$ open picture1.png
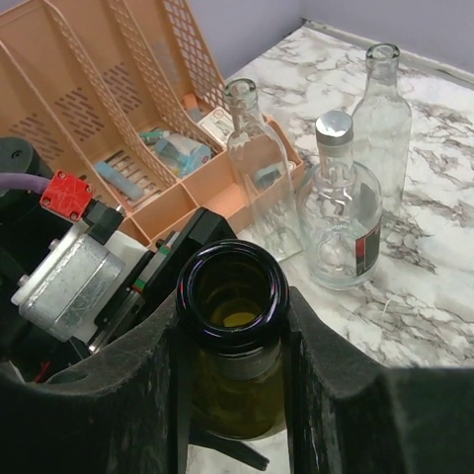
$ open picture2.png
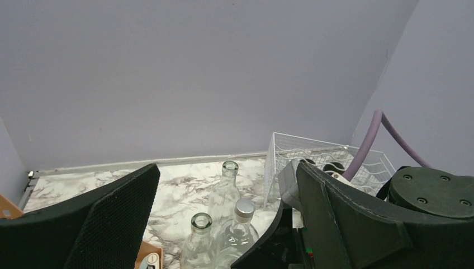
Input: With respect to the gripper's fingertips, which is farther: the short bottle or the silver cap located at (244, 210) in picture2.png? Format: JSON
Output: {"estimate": "short bottle"}
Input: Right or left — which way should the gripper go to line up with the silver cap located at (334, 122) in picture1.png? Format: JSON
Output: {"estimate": "right"}
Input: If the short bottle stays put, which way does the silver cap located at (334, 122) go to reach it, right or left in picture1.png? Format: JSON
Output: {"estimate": "left"}
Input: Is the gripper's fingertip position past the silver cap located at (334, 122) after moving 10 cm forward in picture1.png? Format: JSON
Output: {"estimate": false}
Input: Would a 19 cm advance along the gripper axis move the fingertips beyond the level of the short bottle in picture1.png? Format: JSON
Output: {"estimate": false}
